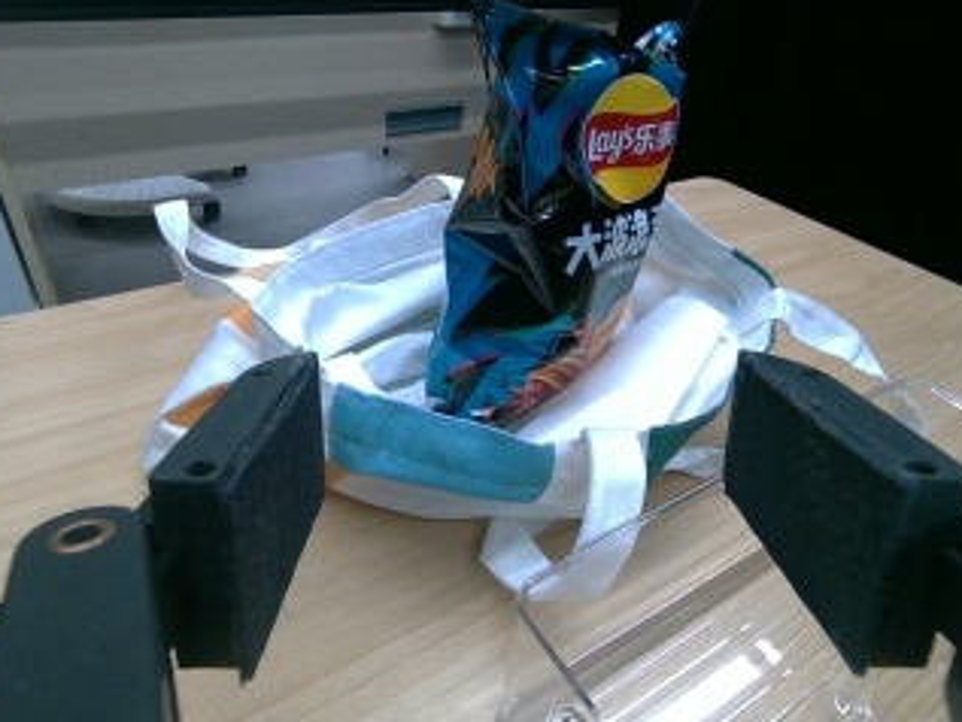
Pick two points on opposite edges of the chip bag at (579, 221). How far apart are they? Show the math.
Actual size ~ 9.5 cm
Endpoints: (457, 206), (650, 231)
Size in the image = sqrt((650 - 457)**2 + (231 - 206)**2) = 195 px
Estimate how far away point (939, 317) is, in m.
0.539
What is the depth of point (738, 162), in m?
1.642
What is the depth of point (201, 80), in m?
1.318
